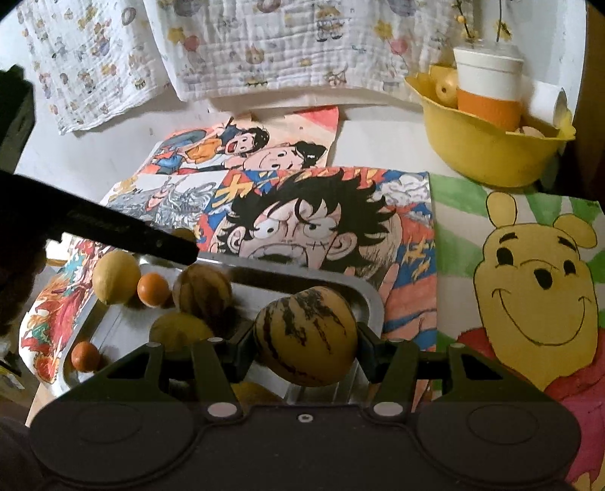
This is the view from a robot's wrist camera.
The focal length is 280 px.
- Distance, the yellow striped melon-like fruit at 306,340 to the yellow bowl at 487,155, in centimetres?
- 25.8 cm
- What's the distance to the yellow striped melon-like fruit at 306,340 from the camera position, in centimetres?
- 11.1 cm
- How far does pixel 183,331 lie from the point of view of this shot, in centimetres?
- 17.8 cm
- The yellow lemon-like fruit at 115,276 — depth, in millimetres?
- 236 mm
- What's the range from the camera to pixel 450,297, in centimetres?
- 20.7 cm
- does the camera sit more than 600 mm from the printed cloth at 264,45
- No
